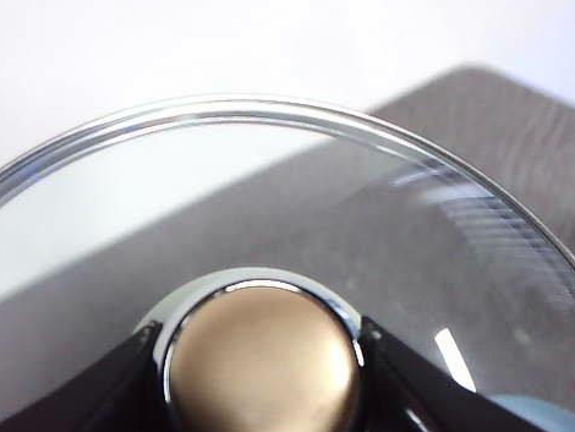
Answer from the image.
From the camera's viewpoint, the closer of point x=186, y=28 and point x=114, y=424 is point x=114, y=424.
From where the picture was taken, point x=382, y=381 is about 4.1 inches away.
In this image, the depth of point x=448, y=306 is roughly 27.2 inches.
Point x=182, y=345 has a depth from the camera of 3.9 inches.
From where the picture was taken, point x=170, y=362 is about 3.9 inches away.
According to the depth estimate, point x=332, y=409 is 3.7 inches from the camera.
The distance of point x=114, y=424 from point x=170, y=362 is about 0.6 inches.
